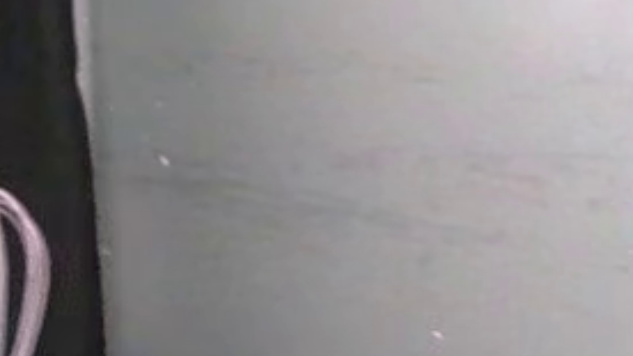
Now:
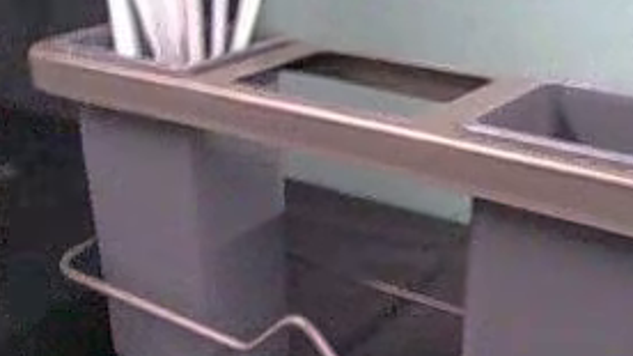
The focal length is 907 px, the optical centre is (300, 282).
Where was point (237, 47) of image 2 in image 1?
out of view
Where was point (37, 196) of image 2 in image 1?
out of view
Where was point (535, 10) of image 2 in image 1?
[345, 297]
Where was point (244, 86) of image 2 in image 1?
out of view
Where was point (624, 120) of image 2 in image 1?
out of view
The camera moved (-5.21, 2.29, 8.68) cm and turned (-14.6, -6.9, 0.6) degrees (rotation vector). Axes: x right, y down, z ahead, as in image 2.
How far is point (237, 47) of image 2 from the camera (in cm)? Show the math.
Same point in image 1: out of view, so can't triangulate
Depth by eye ≈ 28.2 cm
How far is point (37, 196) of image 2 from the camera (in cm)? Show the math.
Same point in image 1: out of view, so can't triangulate
Depth by eye ≈ 61.4 cm
